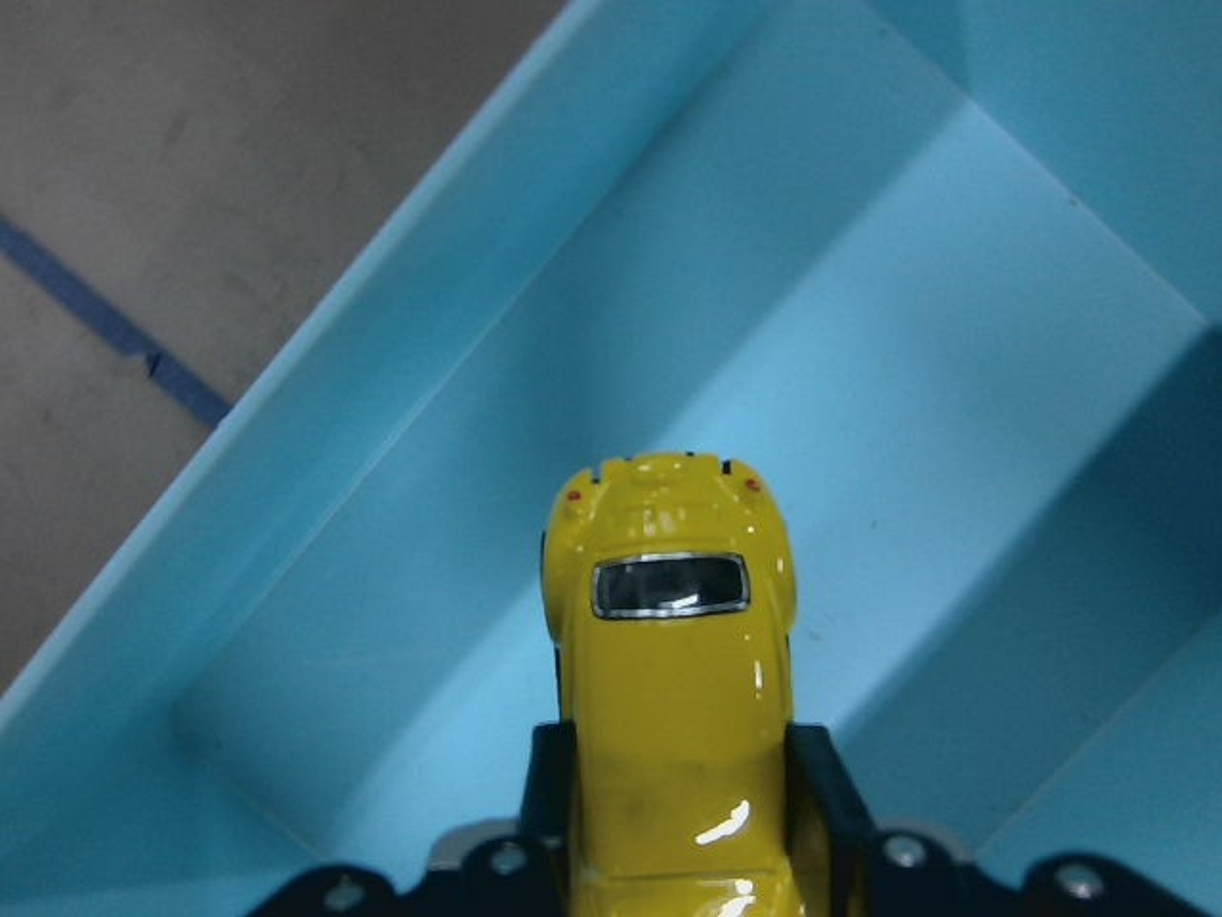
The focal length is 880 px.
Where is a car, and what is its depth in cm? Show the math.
Location: (669, 564)
Opposite edges: (558, 687), (789, 683)
Size in pixels = √((789 - 558)² + (687 - 683)²) = 231 px
Real size ≈ 4.1 cm
Distance = focal length × real size / size in pixels = 880 × 4.1 / 231 = 15.6 cm
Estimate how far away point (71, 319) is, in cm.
26.9
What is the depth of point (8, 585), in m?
0.279
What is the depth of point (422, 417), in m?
0.266
